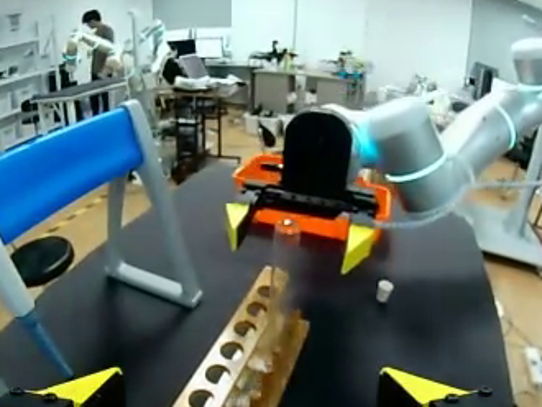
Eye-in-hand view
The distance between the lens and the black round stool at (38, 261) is 46.5 inches.
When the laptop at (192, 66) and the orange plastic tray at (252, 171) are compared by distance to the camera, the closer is the orange plastic tray.
